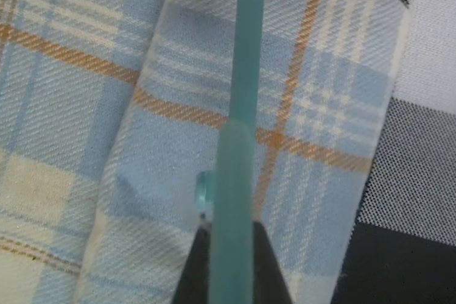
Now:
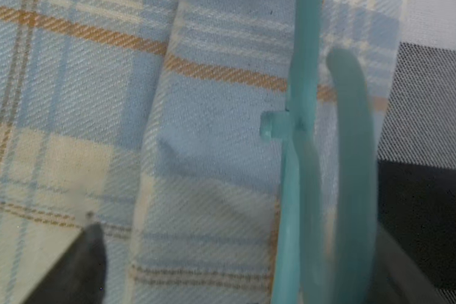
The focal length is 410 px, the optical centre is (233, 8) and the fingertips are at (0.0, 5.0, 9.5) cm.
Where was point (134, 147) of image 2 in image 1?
[96, 178]
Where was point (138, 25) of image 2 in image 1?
[112, 50]
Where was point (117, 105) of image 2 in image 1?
[82, 131]
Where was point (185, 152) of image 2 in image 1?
[144, 193]
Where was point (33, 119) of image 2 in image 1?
out of view
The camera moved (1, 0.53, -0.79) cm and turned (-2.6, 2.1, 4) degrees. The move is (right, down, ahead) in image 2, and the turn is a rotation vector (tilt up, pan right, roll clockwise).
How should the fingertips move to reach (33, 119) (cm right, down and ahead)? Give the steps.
Same point in image 1: out of view, so can't triangulate
Estimated depth ≈ 22.2 cm
Right of the camera ≈ -10.8 cm
Down from the camera ≈ 5.6 cm
Offset = (right, down, depth) - fingertips = (-10.8, 5.6, 22.2) - (0.0, 5.0, 9.5) = (-10.8, 0.6, 12.7) cm
Between the fingers? no
